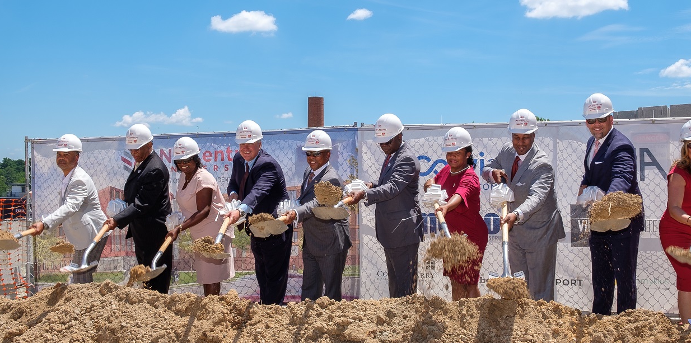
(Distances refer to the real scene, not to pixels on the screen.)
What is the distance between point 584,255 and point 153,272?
413 centimetres

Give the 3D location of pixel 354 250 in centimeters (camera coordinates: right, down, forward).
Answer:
(10, 84, 625)

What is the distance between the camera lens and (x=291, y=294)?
643 centimetres

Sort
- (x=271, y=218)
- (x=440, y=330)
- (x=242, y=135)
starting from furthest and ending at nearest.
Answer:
(x=242, y=135)
(x=271, y=218)
(x=440, y=330)

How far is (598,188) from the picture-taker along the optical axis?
4.24 m

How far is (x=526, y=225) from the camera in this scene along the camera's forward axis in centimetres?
460

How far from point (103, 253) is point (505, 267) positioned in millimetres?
5104

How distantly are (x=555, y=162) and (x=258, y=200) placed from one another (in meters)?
3.08

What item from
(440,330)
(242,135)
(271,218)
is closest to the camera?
(440,330)

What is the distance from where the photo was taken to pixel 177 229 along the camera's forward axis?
16.7 ft

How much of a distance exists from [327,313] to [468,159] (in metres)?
1.72

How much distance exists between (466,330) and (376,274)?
2425 millimetres

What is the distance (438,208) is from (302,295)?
5.02 feet

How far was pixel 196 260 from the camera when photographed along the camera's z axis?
5434mm

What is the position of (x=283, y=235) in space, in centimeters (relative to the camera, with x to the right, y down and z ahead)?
(-54, 56, 514)

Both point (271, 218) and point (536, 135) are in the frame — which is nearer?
point (271, 218)

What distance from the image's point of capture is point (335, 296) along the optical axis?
4905 mm

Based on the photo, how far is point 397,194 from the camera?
4732 millimetres

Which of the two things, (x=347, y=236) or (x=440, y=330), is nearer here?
(x=440, y=330)

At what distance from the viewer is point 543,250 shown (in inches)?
179

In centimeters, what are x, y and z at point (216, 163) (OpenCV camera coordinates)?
(-147, -10, 674)

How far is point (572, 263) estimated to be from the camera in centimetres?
589

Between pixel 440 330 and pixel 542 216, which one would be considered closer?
pixel 440 330
